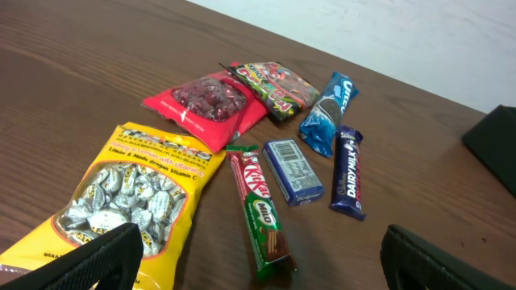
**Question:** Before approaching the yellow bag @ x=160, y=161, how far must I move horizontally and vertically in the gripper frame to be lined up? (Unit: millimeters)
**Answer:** left by 91 and down by 47

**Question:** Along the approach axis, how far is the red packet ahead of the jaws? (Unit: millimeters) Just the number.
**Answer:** 225

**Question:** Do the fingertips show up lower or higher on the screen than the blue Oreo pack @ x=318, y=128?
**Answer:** lower

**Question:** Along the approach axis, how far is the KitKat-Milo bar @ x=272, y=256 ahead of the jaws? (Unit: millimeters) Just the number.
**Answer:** 81

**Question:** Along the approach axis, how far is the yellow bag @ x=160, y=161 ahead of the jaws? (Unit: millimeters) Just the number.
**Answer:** 138

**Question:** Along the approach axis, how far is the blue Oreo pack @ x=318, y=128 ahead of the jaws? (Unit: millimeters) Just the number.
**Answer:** 226

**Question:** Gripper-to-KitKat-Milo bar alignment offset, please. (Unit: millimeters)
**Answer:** right by 11 and down by 104

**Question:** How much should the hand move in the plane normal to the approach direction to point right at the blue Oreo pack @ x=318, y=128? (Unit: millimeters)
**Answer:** right by 71 and down by 50

